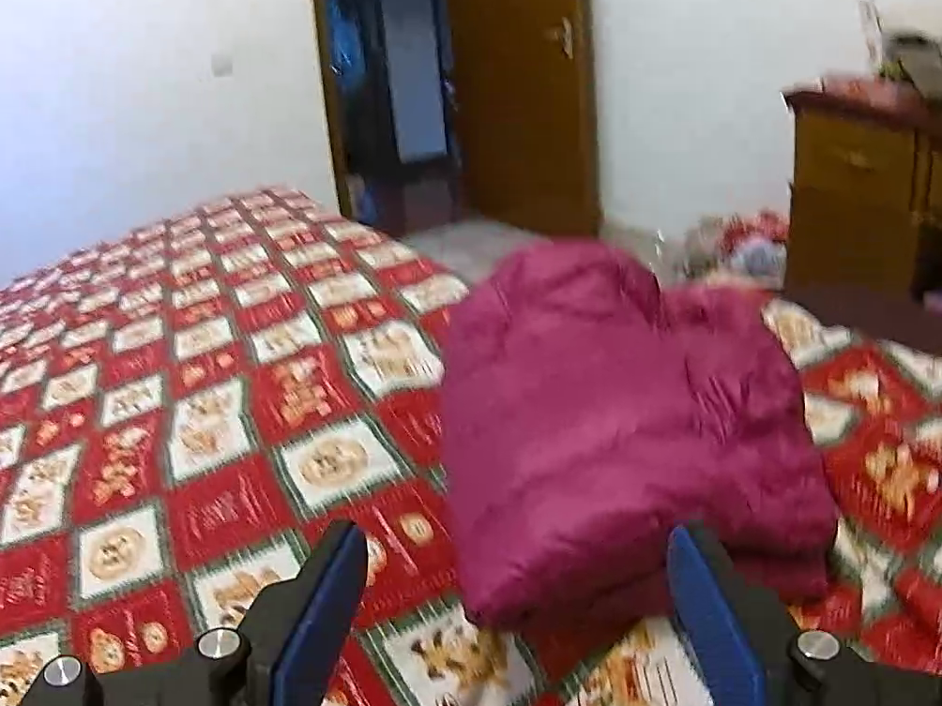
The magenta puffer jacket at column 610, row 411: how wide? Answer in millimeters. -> 183 millimeters or so.
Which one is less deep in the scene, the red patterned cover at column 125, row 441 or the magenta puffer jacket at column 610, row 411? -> The magenta puffer jacket is nearer the lens.
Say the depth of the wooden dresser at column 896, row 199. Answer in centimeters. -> Its depth is about 84.6 centimeters.
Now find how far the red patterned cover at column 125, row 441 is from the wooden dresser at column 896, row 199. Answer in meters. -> Just about 1.177 meters.
